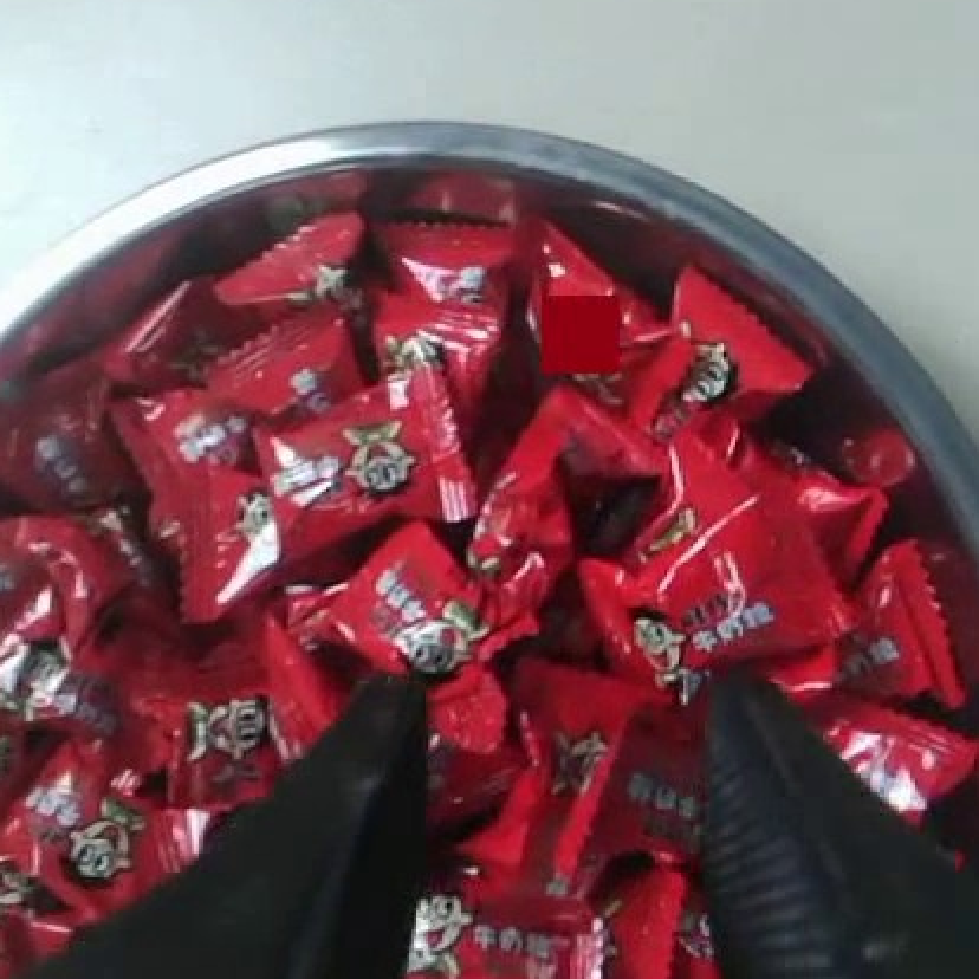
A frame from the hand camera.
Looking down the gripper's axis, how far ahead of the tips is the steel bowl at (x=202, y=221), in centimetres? 12.7
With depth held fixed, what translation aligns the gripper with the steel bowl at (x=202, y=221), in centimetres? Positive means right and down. -7.0, -3.3
